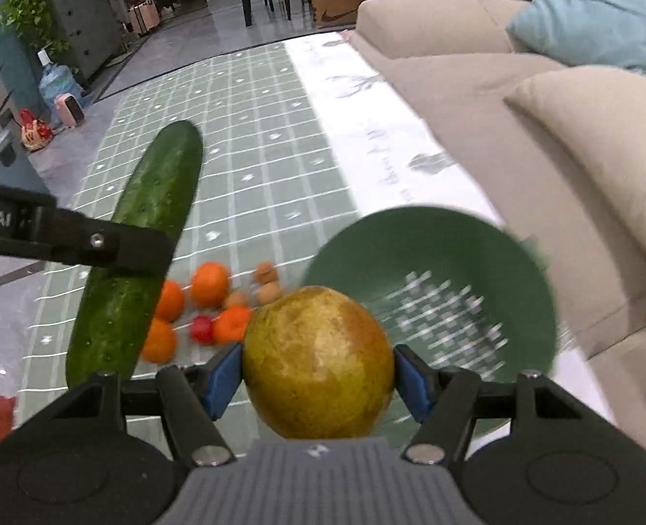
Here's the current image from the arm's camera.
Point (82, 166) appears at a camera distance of 147.9cm.
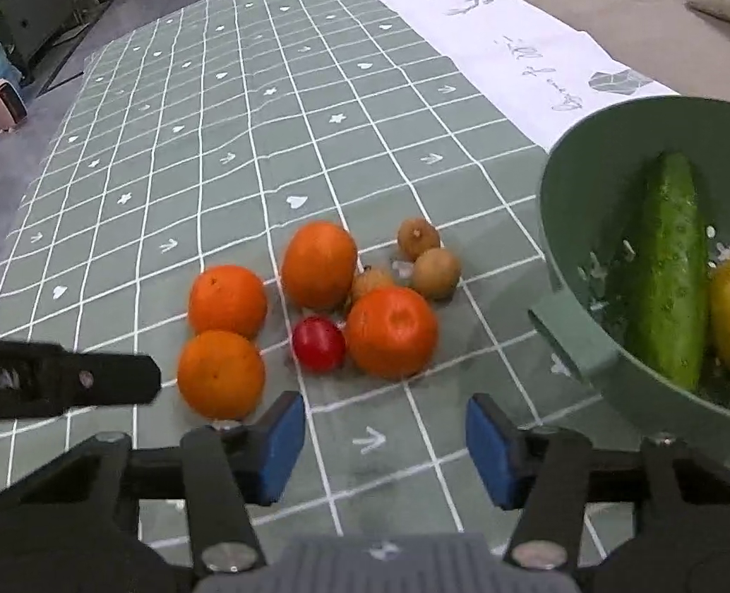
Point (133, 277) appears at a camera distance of 34.8cm.
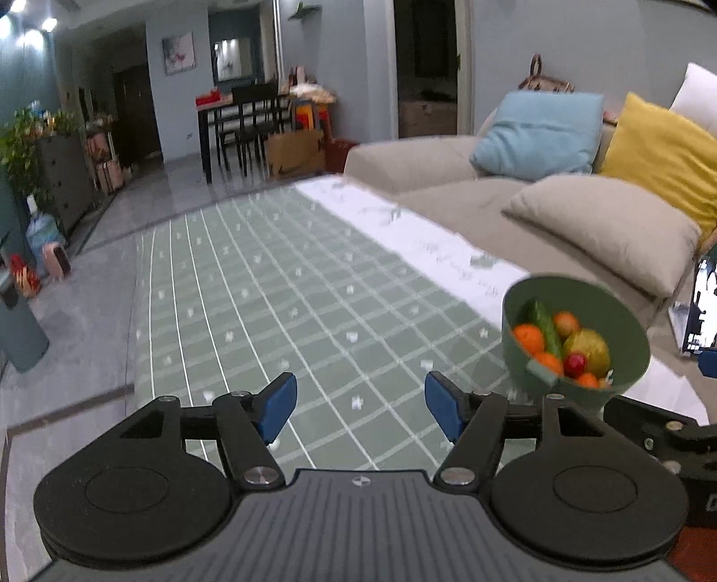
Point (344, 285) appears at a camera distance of 53.1cm.
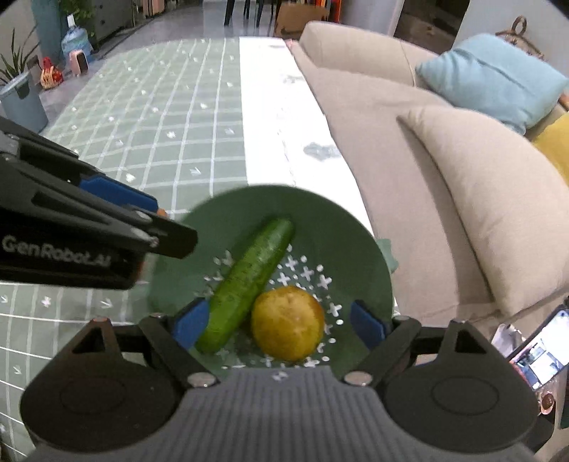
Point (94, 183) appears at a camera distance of 11.6cm.
